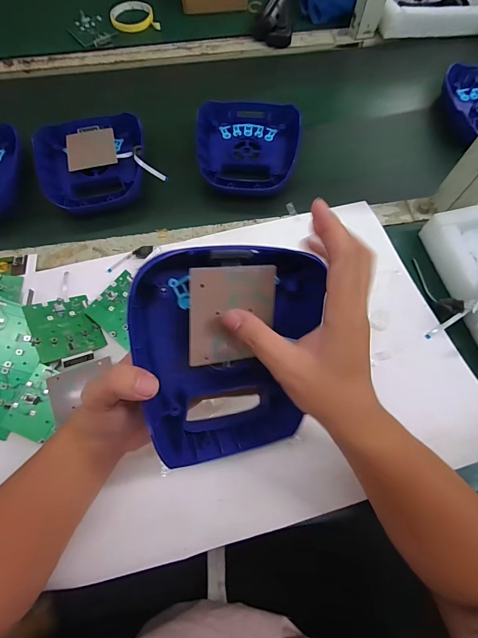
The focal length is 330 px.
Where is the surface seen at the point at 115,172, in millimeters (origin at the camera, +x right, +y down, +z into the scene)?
(-194, -230, 513)

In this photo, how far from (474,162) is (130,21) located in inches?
27.70

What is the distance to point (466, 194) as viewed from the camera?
455mm

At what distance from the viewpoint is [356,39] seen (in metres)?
0.656

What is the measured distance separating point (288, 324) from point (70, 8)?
32.01 inches

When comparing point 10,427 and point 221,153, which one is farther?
point 221,153

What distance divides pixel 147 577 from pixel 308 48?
1.043 m

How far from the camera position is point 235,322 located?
0.254 metres

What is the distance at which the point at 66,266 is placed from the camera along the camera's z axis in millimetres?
457

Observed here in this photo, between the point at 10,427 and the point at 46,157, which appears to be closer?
the point at 10,427

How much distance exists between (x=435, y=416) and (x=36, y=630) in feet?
1.926

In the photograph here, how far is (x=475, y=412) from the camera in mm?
379

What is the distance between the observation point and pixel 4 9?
2.207ft

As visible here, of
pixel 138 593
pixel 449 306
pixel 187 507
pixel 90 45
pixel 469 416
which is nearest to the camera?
pixel 187 507

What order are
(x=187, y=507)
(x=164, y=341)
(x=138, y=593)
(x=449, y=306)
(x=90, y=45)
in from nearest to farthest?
1. (x=164, y=341)
2. (x=187, y=507)
3. (x=449, y=306)
4. (x=138, y=593)
5. (x=90, y=45)

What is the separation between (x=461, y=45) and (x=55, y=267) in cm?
89.4

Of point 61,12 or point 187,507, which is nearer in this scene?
point 187,507

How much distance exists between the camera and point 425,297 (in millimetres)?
446

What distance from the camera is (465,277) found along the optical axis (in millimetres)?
418

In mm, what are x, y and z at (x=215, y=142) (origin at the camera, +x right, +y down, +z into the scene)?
(-40, -293, 548)

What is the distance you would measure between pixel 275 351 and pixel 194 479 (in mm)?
201

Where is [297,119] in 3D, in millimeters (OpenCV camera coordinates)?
(92, -317, 528)

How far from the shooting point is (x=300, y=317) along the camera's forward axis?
1.029 feet
